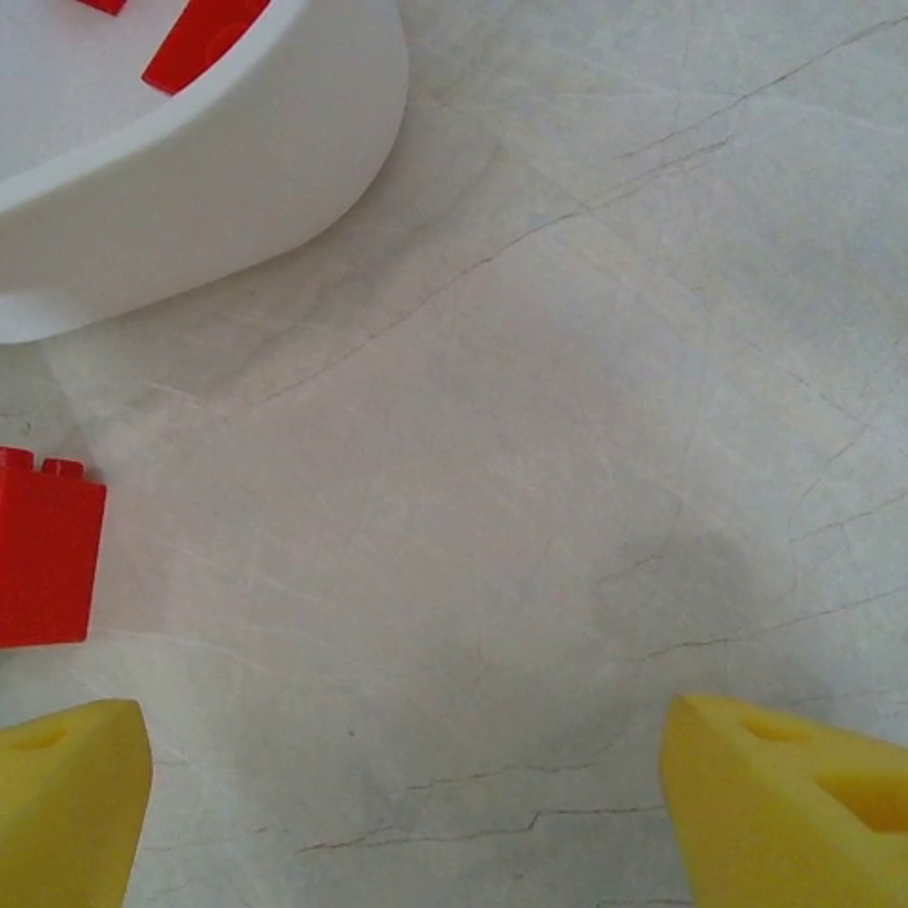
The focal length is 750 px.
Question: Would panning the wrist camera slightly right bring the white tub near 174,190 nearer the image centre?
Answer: no

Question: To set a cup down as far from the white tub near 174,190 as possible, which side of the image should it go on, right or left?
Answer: right

